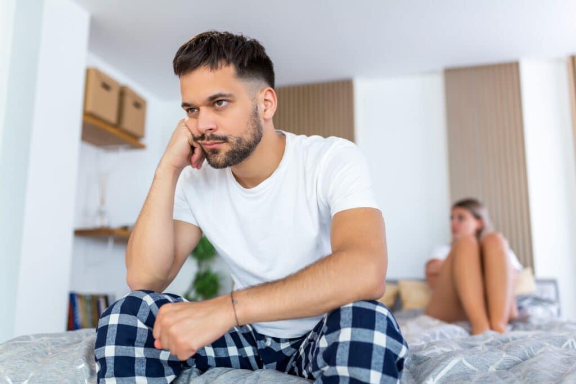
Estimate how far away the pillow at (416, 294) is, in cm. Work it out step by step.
Edge pixels: (399, 293), (430, 293)
Actual span ~ 22.4 cm
Apparent span = 430 - 399 = 31 px
Focal length ~ 540 px
Distance = focal length * actual span / apparent span = 540 * 22.4 / 31 = 390.2 cm
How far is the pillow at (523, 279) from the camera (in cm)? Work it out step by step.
Edge pixels: (525, 267), (525, 294)
Actual span ~ 18.6 cm
Apparent span = 294 - 267 = 27 px
Distance = focal length * actual span / apparent span = 540 * 18.6 / 27 = 372.0 cm
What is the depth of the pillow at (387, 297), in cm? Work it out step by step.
Edge pixels: (394, 283), (384, 305)
Actual span ~ 17.8 cm
Apparent span = sqrt((394 - 384)**2 + (305 - 283)**2) = 24 px
Distance = focal length * actual span / apparent span = 540 * 17.8 / 24 = 400.5 cm
